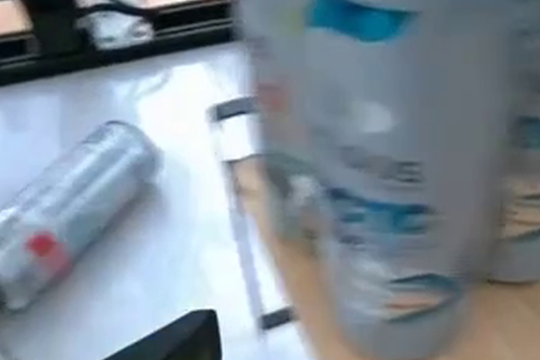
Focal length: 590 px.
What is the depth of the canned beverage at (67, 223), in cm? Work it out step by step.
True size ≈ 5.7 cm
Endpoints: (33, 183), (87, 246)
Size in pixels = √((87 - 33)² + (246 - 183)²) = 83 px
Distance from the camera = focal length × true size / size in pixels = 590 × 5.7 / 83 = 40.5 cm
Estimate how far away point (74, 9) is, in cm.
56.3
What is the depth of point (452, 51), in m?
0.127
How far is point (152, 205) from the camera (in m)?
0.481
